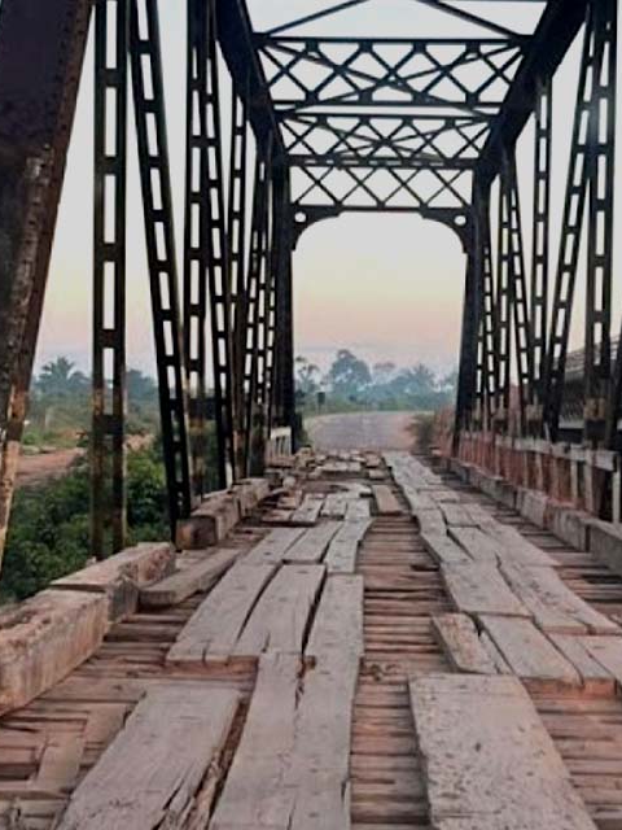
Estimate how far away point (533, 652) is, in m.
4.289
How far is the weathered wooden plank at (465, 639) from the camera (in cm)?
444.5
